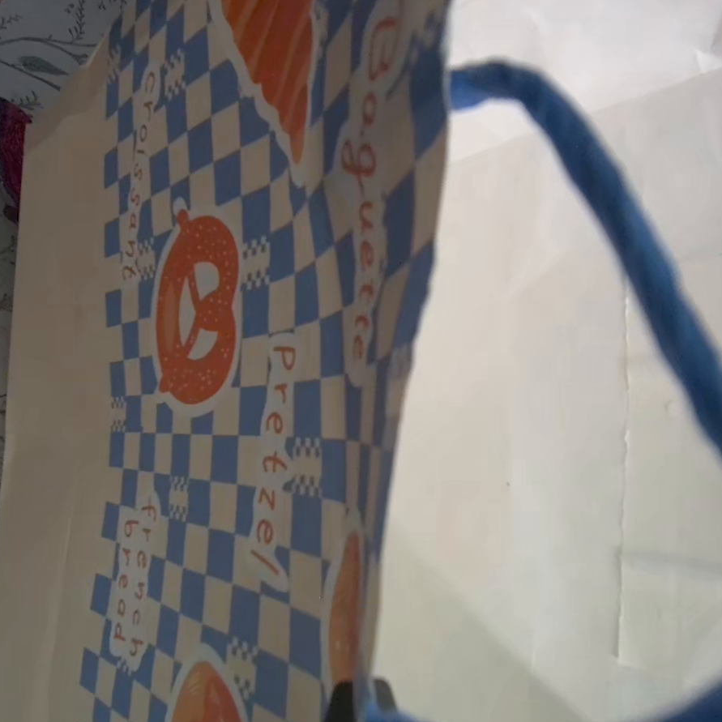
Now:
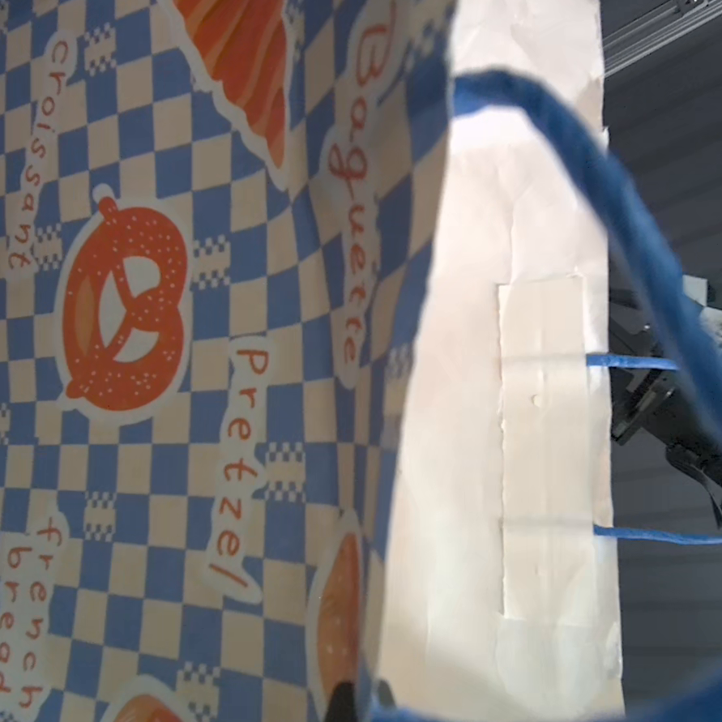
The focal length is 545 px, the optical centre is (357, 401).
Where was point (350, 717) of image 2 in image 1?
on the gripper
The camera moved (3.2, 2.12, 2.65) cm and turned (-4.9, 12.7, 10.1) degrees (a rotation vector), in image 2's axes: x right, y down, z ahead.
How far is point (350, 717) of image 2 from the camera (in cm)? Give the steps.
Match in image 1: it moves with the camera, so can't triangulate
Depth by eye ≈ 8.2 cm
